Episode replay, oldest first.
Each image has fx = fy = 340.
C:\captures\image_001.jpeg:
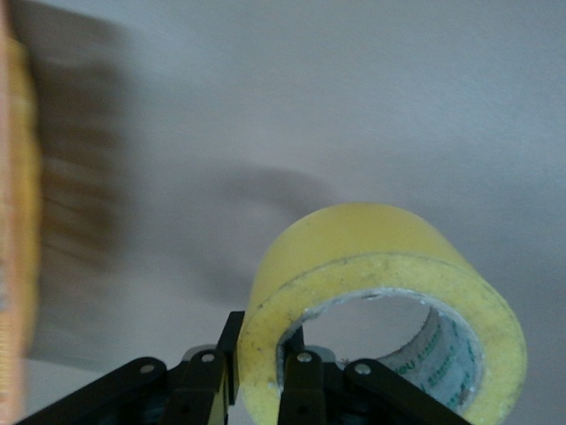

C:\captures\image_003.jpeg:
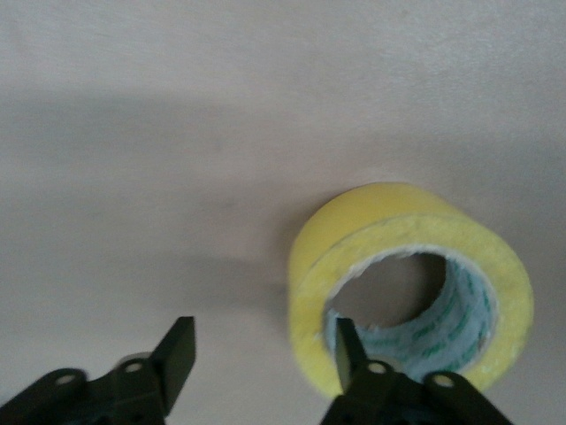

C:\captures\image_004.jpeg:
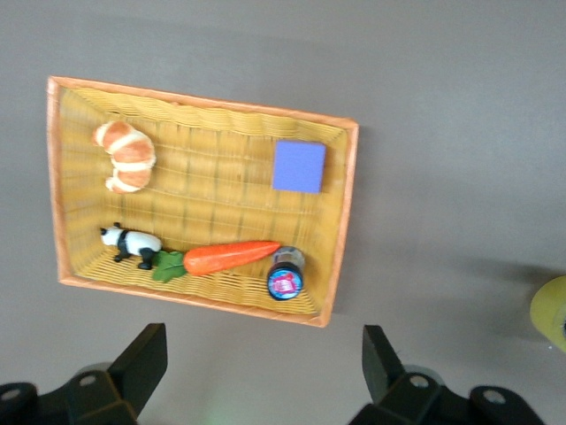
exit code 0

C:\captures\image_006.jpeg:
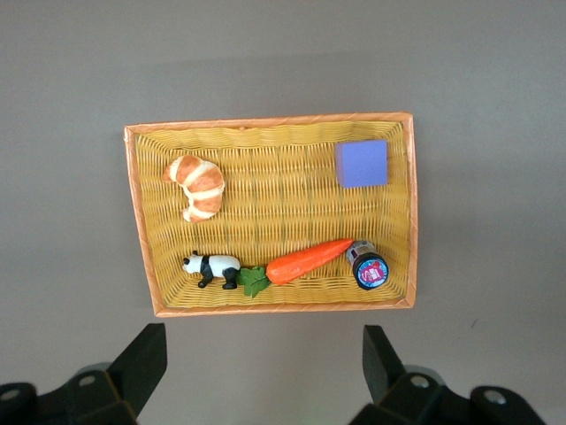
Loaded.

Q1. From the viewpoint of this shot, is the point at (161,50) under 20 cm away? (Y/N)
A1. N.

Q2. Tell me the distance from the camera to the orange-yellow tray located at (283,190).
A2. The picture puts the orange-yellow tray located at (283,190) at a depth of 53.9 cm.

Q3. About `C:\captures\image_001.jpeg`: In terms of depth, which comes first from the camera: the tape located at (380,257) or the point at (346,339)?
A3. In the comparison between the tape located at (380,257) and the point at (346,339), the closer to the camera is the tape located at (380,257).

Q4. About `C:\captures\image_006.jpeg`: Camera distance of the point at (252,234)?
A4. The range from the camera to the point at (252,234) is 55.2 cm.

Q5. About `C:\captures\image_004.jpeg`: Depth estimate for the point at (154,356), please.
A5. From where the picture was taken, the point at (154,356) is about 14.0 cm away.

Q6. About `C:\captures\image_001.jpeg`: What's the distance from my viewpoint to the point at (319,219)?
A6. The distance from the camera to the point at (319,219) is 15.0 cm.

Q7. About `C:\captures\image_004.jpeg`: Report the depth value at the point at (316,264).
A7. The camera is separated from the point at (316,264) by 49.9 cm.

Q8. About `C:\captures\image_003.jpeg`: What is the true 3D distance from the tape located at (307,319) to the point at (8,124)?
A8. Going straight from the tape located at (307,319) to the point at (8,124) covers 17.2 cm.

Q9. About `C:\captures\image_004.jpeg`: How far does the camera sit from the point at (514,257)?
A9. The point at (514,257) sits 51.0 cm from the camera.

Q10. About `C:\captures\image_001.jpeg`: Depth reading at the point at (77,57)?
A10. The picture puts the point at (77,57) at a depth of 22.3 cm.

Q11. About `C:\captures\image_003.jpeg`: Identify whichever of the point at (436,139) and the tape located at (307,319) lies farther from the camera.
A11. Of the point at (436,139) and the tape located at (307,319), the one sitting further away is the point at (436,139).

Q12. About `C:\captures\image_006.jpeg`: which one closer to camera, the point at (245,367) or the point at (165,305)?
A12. Comparing the point at (245,367) with the point at (165,305), the nearer to the camera is the point at (165,305).

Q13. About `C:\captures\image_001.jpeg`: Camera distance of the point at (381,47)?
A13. The point at (381,47) sits 22.4 cm from the camera.

